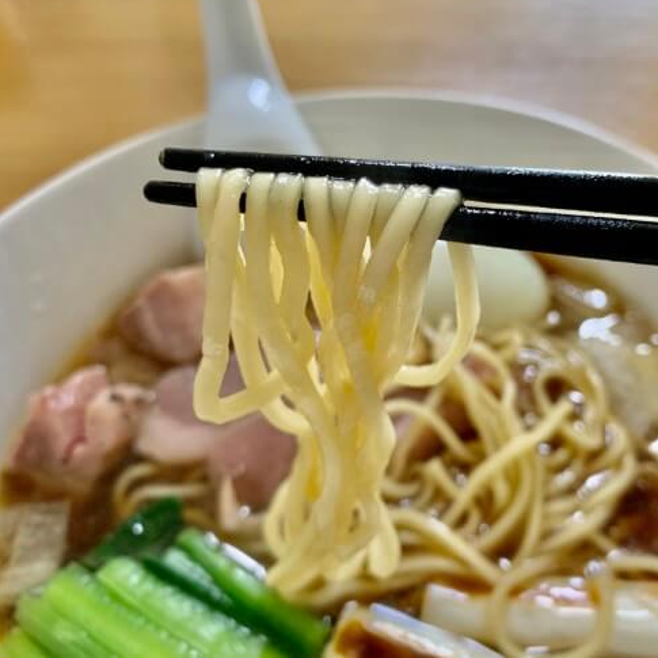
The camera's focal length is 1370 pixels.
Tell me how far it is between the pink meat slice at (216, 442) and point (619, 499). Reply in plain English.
Close to 3.9 in.

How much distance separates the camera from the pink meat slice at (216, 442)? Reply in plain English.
13.4 in, roughly.

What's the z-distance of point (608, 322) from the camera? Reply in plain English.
It's 14.3 in away.

